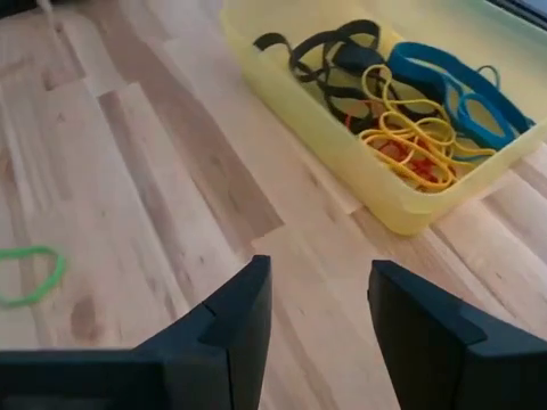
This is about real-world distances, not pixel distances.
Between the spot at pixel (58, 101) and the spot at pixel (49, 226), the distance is 0.149 meters.
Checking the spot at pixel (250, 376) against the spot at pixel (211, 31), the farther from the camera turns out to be the spot at pixel (211, 31).
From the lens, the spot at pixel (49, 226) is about 0.297 meters away.
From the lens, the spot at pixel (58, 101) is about 0.378 meters away.
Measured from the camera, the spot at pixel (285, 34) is 0.383 meters away.
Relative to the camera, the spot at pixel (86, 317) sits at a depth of 0.254 meters.
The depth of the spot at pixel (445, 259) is 0.251 meters.
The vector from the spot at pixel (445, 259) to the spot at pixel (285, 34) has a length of 0.273 meters.
